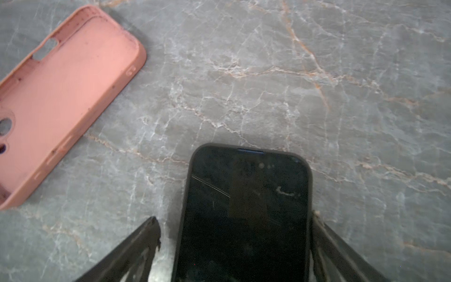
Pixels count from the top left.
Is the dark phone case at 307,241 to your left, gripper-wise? No.
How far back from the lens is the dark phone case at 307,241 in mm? 90 mm.
